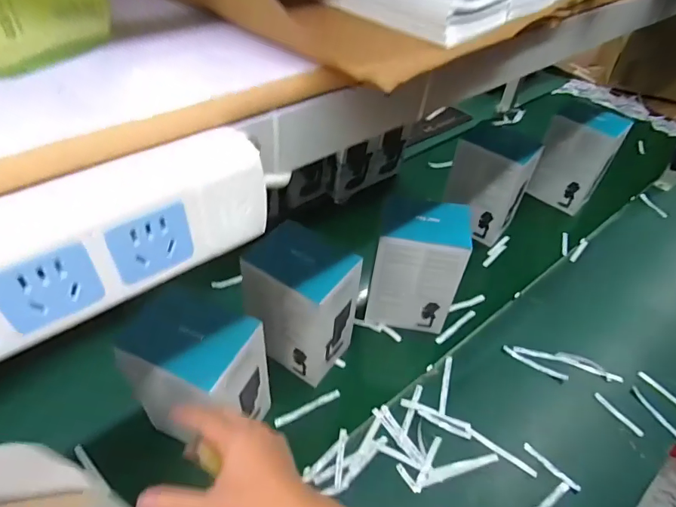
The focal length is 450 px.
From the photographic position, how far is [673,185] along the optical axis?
4.084 feet

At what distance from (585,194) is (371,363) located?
0.72m

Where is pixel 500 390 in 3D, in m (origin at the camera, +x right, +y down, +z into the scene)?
(0.302, 0.254, 0.831)

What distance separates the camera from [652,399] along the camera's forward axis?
778mm

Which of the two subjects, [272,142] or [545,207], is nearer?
[272,142]

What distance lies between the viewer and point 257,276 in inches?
26.37

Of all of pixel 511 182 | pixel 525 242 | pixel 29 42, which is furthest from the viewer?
pixel 525 242

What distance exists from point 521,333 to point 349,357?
0.38m

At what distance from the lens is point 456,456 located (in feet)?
2.28

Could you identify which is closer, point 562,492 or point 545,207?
point 562,492

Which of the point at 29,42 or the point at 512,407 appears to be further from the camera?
the point at 512,407

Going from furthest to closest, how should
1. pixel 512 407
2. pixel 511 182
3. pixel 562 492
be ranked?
pixel 511 182
pixel 512 407
pixel 562 492

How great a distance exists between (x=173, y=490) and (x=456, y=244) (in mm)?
530

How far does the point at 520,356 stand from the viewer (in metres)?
0.82

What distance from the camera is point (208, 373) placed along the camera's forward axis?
53.5 centimetres

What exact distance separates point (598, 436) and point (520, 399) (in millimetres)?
128

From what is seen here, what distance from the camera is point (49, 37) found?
213 millimetres

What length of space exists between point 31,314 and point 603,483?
2.614 ft

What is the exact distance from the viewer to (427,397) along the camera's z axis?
760 mm

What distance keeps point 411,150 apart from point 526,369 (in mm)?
718

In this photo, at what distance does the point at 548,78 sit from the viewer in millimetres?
1693

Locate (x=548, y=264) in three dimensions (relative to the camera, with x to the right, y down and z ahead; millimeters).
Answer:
(496, 26, 1056)

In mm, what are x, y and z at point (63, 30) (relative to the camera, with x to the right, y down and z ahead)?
(-134, -109, 218)
